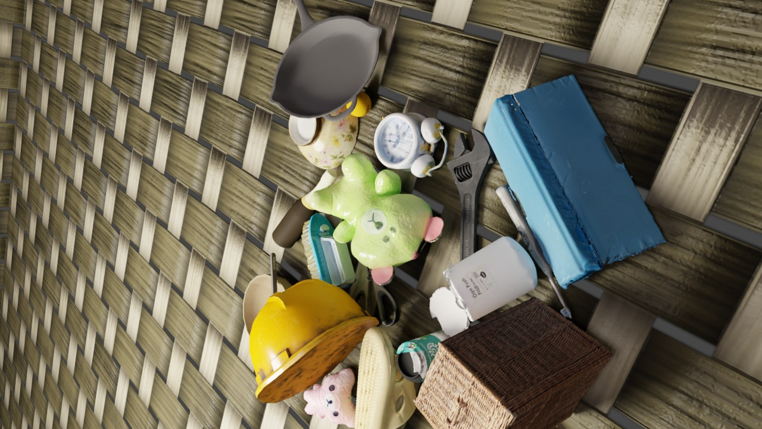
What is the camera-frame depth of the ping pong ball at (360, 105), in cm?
87.5
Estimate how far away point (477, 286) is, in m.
0.68
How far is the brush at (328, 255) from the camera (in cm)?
92.6
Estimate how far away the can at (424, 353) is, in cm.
75.9
